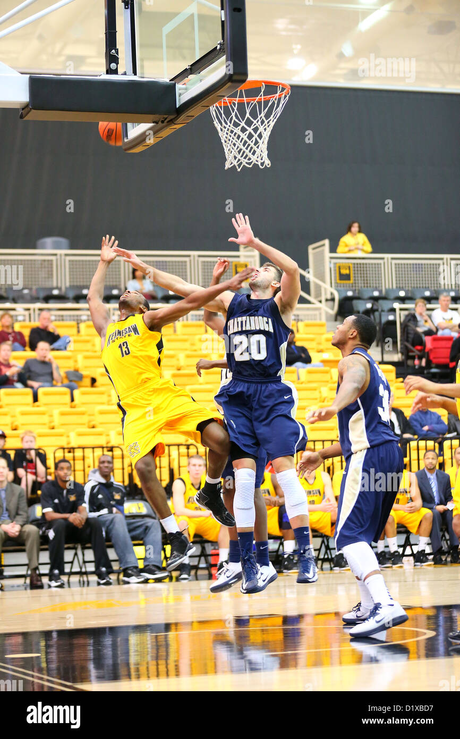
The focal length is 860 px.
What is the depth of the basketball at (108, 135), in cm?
681.2
